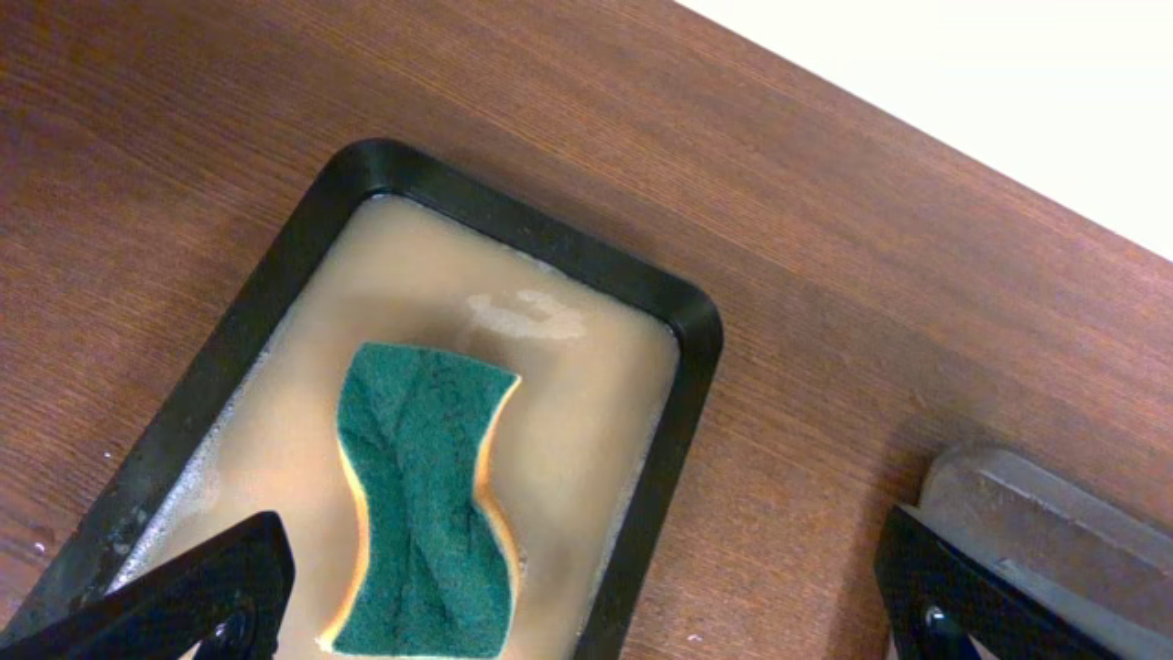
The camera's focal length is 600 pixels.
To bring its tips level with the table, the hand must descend 0.180 metres.
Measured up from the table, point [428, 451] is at 0.036 metres.
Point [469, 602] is 0.036 metres above the table.
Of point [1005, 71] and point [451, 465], point [1005, 71] is higher.
